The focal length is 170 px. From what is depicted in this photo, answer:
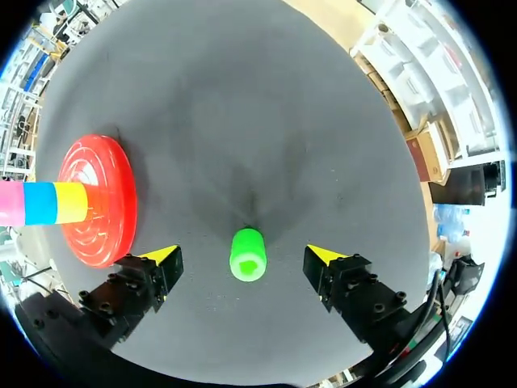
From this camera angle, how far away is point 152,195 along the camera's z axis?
0.509ft

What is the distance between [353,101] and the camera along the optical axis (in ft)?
0.500

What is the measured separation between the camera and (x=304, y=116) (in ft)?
0.503

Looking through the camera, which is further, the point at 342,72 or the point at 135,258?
the point at 342,72

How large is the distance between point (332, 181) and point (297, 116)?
7.3 cm

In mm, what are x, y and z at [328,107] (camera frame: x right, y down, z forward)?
(84, -86, 153)

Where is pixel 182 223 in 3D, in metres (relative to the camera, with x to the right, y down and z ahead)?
(-0.064, 0.033, 0.154)

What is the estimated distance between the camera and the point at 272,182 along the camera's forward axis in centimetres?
15.3

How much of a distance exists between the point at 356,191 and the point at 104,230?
0.271m

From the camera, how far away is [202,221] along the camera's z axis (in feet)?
0.506

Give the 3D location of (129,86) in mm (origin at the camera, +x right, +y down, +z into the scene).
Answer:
(-162, -140, 158)

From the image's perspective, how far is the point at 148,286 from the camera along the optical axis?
6.6 centimetres

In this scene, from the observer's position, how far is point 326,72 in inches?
6.04

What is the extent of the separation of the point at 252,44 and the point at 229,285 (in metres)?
0.277

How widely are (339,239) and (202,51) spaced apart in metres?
0.269

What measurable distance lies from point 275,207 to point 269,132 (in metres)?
0.069

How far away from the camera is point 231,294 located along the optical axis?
0.502 ft

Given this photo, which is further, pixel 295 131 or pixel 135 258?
pixel 295 131

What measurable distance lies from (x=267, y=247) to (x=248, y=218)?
0.033 m

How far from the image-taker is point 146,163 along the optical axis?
15.6 centimetres

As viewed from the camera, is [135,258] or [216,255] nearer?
[135,258]
